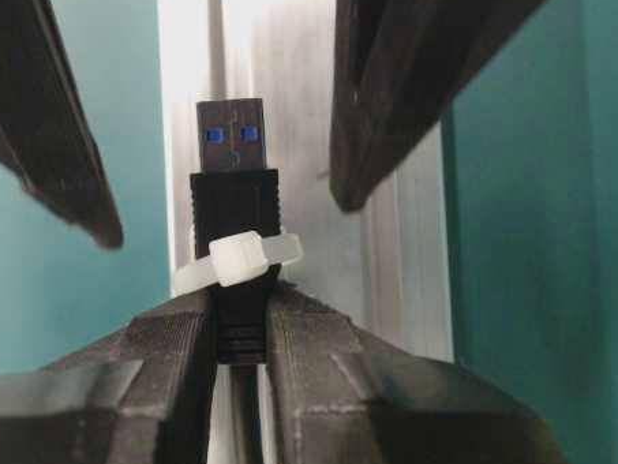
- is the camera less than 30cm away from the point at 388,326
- Yes.
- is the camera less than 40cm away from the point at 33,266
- Yes.
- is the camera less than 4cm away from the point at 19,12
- No.
